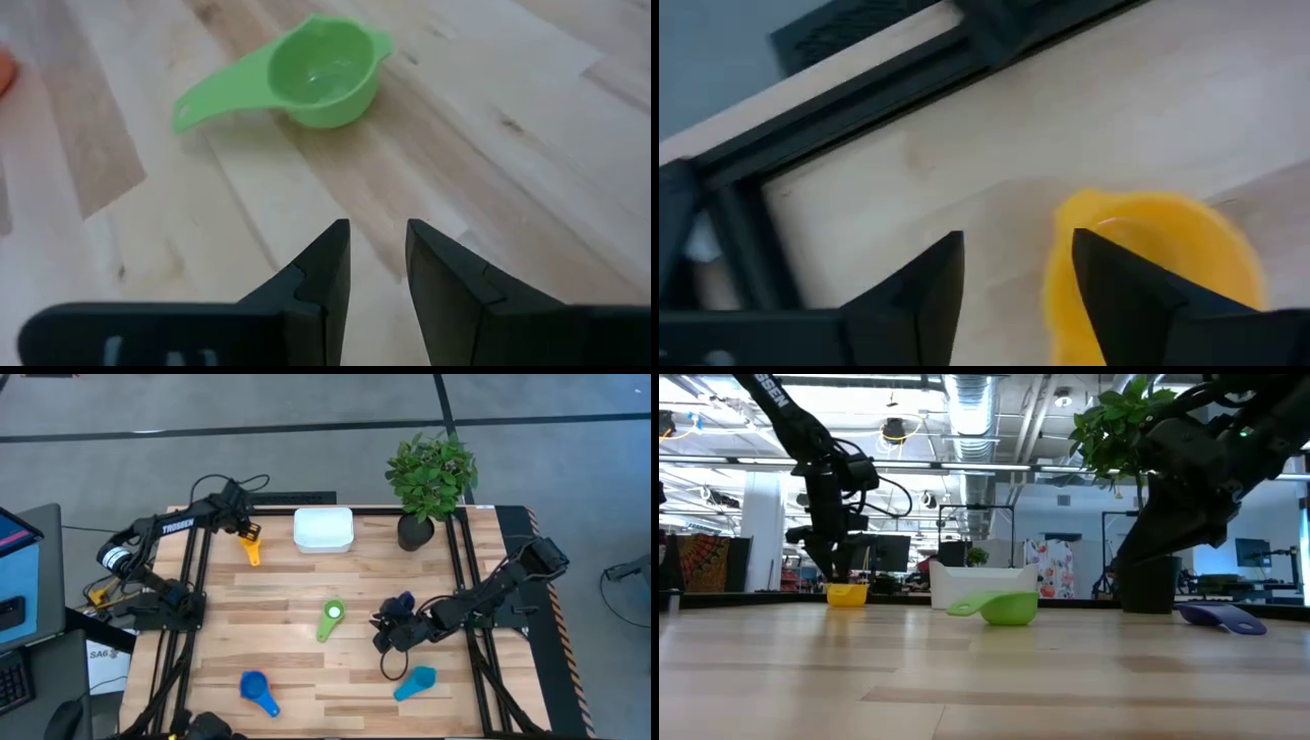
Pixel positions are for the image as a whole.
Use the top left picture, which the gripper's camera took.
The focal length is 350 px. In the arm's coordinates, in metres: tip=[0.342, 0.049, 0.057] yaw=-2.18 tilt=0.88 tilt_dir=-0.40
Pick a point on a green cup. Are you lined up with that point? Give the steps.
Green cup: pixel (318, 72)
Going straight down, the gripper lands at: (403, 279)
Offset right in the picture: about -0.042 m
Offset up in the picture: about 0.128 m
Picture right, in the arm's axes = (cos(yaw), sin(yaw)) = (cos(-2.18), sin(-2.18)) = (-0.572, -0.820)
Picture up, in the arm's axes = (-sin(yaw), cos(yaw)) = (0.820, -0.572)
Move = offset right * picture right + offset up * picture up = -0.042 * (-0.572, -0.820) + 0.128 * (0.820, -0.572) = (0.129, -0.039) m
Target = tip + move = (0.342, 0.049) + (0.129, -0.039) = (0.471, 0.010) m
Distance to move = sqrt(0.129^2 + (-0.039)^2) = 0.135 m
Lined up (within 0.02 m)? 0.135 >= 0.02, so no
